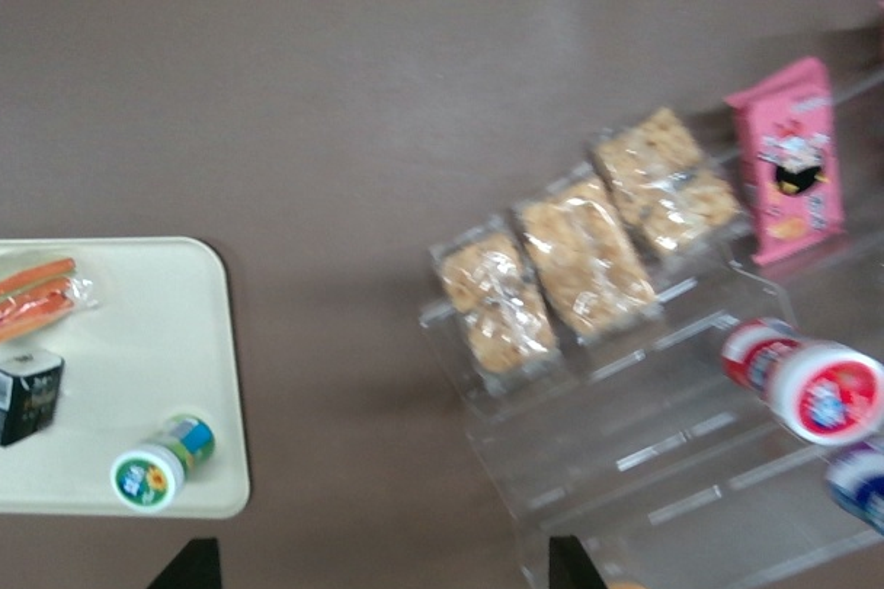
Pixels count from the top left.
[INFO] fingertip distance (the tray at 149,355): 43 cm
